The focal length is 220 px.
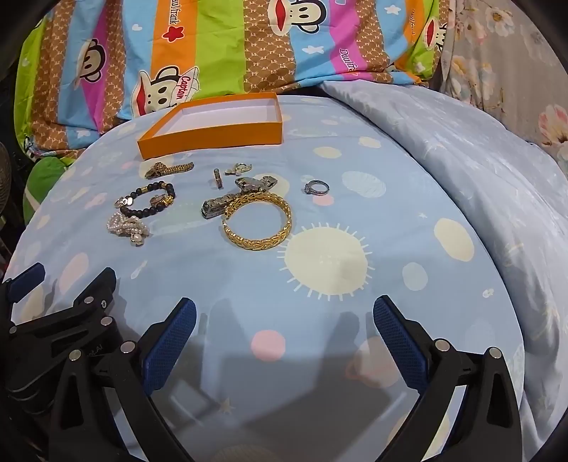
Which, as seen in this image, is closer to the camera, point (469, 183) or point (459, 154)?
point (469, 183)

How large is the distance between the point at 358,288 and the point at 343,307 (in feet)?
0.061

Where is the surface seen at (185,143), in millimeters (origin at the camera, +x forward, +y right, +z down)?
(253, -135, -129)

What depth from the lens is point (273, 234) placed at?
0.172 metres

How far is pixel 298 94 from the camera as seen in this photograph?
51.8 centimetres

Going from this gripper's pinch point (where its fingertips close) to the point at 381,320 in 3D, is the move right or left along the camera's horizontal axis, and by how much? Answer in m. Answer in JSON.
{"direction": "right", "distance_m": 0.049}

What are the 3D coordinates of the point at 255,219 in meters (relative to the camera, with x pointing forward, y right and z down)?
(0.183, -0.025, -0.017)

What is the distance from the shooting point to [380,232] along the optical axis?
17.5cm

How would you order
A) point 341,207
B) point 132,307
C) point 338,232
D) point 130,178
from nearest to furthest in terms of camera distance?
point 132,307 → point 338,232 → point 341,207 → point 130,178

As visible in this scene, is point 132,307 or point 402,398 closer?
point 402,398

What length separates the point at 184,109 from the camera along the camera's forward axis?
1.241 ft

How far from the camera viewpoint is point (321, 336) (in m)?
0.122

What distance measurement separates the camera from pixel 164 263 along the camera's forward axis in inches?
5.94

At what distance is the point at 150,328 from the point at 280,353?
73 mm

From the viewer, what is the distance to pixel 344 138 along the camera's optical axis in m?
0.294

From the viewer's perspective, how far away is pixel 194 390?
0.317 ft

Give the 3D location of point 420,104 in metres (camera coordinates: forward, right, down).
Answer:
(0.420, 0.359, -0.357)

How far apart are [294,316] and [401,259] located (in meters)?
0.097

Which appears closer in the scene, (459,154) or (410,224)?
(410,224)

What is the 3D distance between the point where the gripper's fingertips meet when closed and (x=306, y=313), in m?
0.015

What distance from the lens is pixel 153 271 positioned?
145 millimetres

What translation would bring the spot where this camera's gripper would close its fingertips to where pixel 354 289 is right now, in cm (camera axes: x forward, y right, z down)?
(1.3, 4.6, -0.2)

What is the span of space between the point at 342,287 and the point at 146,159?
30.7cm

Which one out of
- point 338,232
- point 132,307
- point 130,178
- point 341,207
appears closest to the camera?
point 132,307

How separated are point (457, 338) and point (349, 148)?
25.5 centimetres

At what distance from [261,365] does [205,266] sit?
80 mm

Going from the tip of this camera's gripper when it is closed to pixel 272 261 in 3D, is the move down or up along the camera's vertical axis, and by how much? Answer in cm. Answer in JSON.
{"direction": "up", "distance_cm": 2.1}
